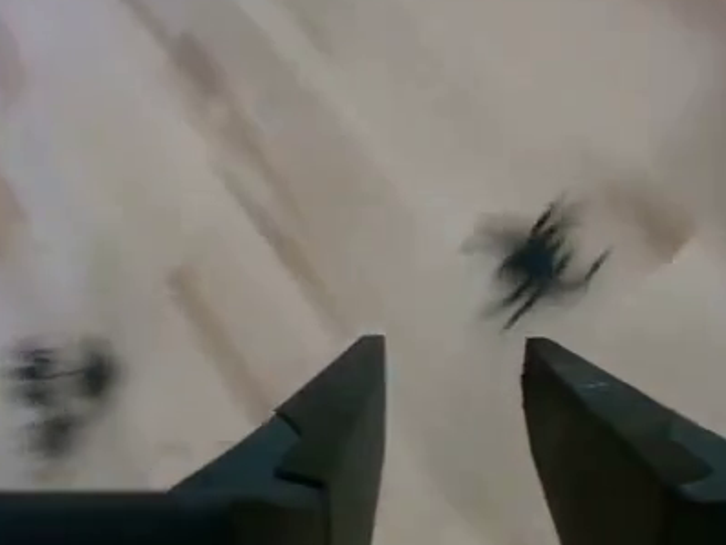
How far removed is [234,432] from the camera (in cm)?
19.7

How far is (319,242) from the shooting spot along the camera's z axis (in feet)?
0.60

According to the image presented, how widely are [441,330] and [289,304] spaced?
52 millimetres

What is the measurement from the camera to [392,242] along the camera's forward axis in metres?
0.17

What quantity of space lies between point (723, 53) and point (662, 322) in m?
0.06

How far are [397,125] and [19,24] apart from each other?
211 mm

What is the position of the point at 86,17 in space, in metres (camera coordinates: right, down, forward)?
(-0.113, -0.105, 0.253)

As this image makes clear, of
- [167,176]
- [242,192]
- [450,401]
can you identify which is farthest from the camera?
[167,176]

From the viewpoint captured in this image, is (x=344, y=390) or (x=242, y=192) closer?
(x=344, y=390)

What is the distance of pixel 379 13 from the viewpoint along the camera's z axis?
6.92 inches

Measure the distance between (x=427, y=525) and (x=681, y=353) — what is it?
79 mm

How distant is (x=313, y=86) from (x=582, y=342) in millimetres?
112

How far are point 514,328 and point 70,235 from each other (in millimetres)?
189

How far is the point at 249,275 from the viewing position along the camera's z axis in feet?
0.65

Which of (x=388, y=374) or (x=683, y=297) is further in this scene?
(x=388, y=374)

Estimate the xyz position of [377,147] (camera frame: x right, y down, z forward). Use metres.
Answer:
(0.005, -0.036, 0.173)

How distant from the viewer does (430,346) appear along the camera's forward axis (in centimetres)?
16.1

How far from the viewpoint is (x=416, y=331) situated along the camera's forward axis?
16.3cm

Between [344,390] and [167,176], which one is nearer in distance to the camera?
[344,390]

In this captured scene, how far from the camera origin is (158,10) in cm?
23.0

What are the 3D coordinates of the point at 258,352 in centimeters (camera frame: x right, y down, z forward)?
(-3.3, 2.5, 19.3)

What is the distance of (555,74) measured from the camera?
0.15m

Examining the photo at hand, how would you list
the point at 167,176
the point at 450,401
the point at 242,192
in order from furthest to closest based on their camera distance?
the point at 167,176, the point at 242,192, the point at 450,401
